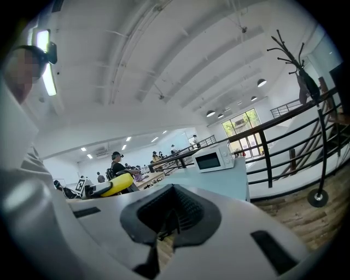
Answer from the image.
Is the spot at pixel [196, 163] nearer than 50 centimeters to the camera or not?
nope

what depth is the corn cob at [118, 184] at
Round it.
I'd estimate 21 centimeters.

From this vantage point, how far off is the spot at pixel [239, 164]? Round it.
Roughly 71 centimeters.

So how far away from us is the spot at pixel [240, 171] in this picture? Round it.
Around 59 centimeters.

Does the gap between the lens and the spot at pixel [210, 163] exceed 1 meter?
nope

